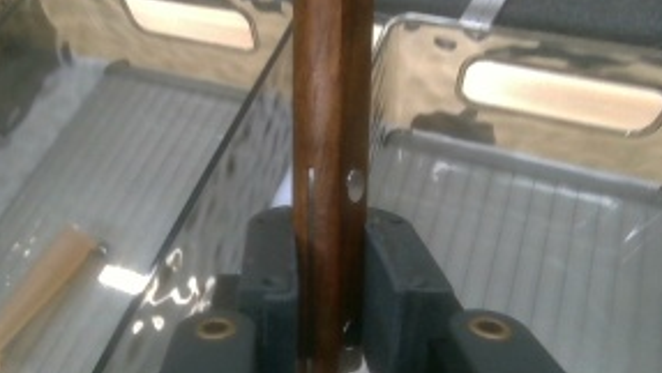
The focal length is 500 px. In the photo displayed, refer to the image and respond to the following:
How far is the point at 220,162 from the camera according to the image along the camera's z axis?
0.193 meters

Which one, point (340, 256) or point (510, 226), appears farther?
point (510, 226)

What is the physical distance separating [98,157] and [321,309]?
9.65 inches

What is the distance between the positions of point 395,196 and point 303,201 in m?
0.177

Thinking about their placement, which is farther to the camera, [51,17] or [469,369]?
[51,17]

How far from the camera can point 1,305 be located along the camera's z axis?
239 millimetres

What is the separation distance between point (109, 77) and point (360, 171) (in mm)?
286

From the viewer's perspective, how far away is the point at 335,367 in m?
0.093

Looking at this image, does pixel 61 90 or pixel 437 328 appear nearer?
pixel 437 328

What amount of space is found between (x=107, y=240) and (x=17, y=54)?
0.378ft

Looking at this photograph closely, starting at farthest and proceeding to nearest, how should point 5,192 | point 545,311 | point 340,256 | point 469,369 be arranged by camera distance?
point 5,192 > point 545,311 > point 340,256 > point 469,369

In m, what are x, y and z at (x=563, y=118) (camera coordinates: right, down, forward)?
(0.106, -0.031, 0.244)

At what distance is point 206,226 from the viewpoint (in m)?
0.195

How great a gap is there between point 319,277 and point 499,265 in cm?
17.2

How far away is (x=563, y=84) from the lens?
0.749 feet

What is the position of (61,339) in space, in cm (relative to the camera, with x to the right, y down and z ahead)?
(-13.2, 7.5, 22.9)

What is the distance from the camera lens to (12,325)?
8.68 inches

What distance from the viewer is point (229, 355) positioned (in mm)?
62

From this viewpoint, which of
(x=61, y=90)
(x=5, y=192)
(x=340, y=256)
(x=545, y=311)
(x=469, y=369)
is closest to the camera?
(x=469, y=369)

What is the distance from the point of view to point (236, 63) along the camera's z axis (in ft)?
0.973

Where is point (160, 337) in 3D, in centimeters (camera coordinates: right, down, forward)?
(-6.4, 5.7, 18.1)

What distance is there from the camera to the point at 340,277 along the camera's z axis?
0.090 m

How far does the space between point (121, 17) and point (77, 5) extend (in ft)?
0.085
